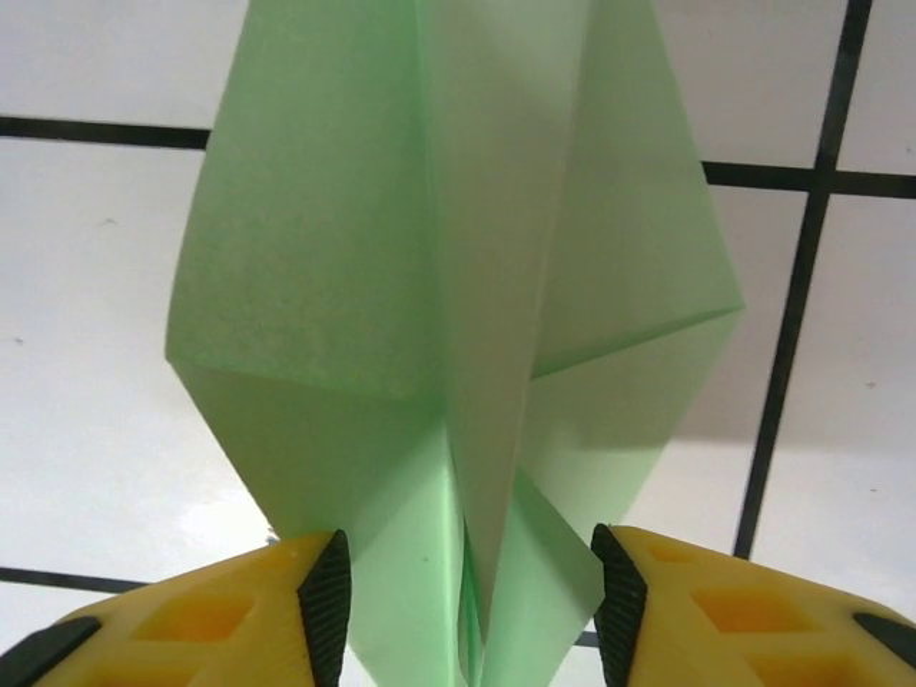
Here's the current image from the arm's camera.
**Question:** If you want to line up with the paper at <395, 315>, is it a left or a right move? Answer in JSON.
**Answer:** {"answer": "left"}

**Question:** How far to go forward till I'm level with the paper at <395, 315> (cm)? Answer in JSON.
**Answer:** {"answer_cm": 3.0}

